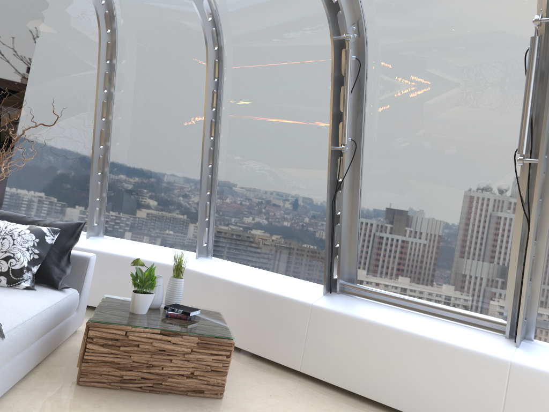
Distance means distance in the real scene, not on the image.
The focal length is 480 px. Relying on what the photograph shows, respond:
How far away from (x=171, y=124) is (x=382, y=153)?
92.3 inches

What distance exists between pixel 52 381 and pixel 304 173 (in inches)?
105

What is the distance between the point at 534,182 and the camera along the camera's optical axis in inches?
131

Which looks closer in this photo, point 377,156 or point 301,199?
point 377,156

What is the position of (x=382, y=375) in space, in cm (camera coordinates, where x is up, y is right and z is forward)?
(-128, 82, 360)

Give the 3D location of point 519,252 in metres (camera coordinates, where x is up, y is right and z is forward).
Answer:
(-0.33, 1.70, 3.31)

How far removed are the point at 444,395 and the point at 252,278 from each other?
199 cm

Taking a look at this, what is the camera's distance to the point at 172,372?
3143 millimetres

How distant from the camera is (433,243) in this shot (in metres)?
3.87

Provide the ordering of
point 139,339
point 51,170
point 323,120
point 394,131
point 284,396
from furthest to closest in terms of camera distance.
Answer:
1. point 51,170
2. point 323,120
3. point 394,131
4. point 284,396
5. point 139,339

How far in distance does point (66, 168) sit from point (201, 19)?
2.34 meters

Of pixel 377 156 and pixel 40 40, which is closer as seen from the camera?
pixel 377 156

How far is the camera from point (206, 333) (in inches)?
127

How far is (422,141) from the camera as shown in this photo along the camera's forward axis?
3.80m

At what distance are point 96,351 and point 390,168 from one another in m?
2.63

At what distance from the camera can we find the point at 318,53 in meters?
4.21

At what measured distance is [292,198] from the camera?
4629 millimetres

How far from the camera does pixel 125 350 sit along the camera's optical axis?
308 centimetres

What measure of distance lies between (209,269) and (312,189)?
1.34 metres

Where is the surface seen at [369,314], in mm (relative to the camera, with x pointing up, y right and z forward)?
(-869, 761, 3823)

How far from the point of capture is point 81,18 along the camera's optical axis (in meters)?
4.86

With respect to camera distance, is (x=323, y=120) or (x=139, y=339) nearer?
(x=139, y=339)

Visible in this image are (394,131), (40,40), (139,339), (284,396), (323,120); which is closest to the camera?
(139,339)
